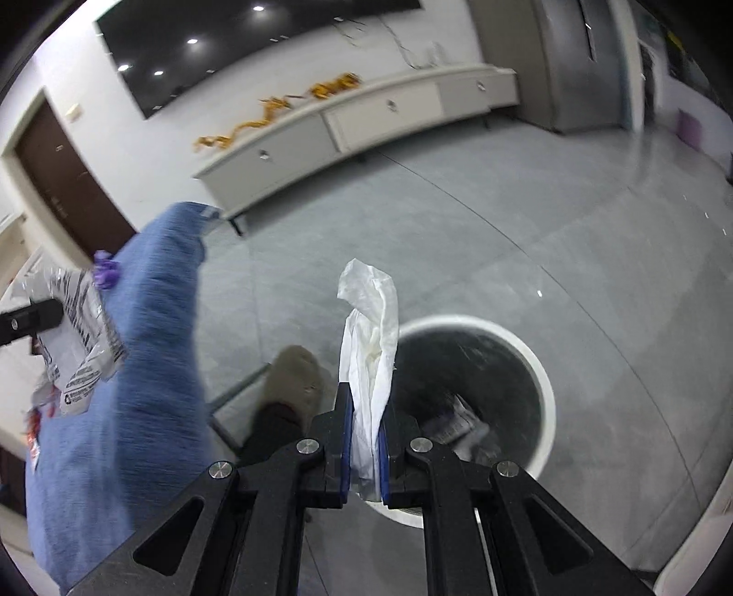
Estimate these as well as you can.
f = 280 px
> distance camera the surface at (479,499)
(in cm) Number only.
6.5
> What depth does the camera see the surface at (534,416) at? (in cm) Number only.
26.5
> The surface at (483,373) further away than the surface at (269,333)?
No
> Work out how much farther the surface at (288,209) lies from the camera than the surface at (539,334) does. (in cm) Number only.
70.6
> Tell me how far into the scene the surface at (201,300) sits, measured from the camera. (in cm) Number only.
104.0
